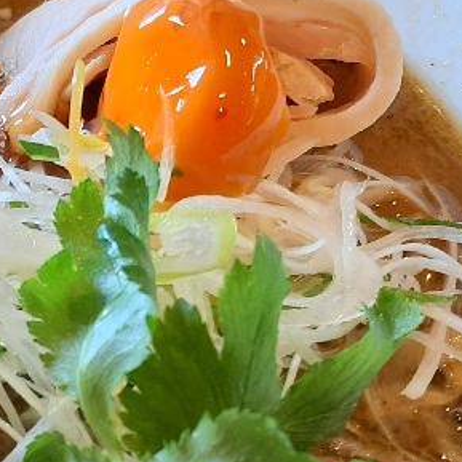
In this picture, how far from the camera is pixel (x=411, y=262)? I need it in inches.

The camera is separated from pixel (x=411, y=262) by 10.0 inches.

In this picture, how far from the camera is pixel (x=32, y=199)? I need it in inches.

The camera is separated from pixel (x=32, y=199) by 9.3 inches.

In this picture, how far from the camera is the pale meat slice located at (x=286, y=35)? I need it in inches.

The camera is separated from the pale meat slice located at (x=286, y=35) by 11.0 inches.

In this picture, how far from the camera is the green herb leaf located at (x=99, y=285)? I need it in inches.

The camera is separated from the green herb leaf located at (x=99, y=285) by 7.9 inches.

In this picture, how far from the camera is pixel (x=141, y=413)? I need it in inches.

The camera is separated from pixel (x=141, y=413) by 7.7 inches.

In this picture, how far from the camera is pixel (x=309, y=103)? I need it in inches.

The camera is separated from pixel (x=309, y=103) by 10.9 inches.

